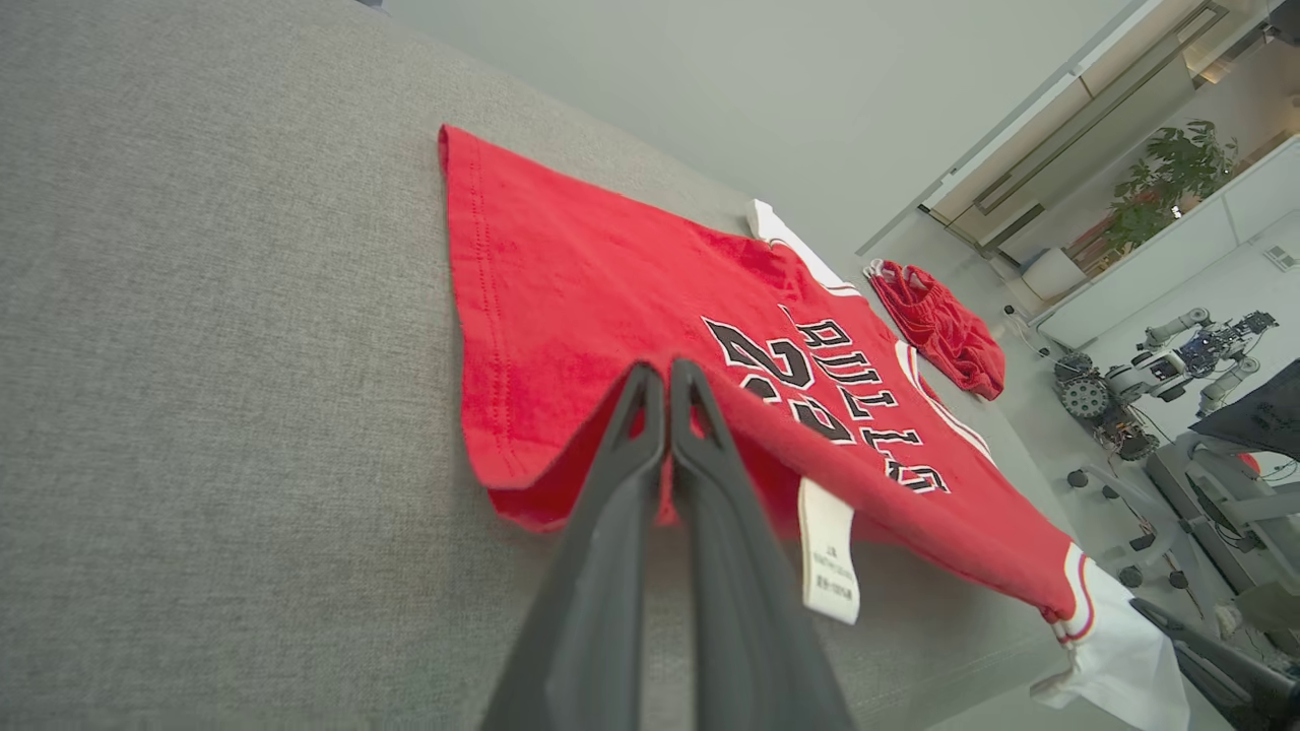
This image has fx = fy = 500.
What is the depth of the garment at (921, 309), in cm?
53.6
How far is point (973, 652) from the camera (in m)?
0.326
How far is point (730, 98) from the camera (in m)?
0.733
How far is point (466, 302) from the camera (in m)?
0.209
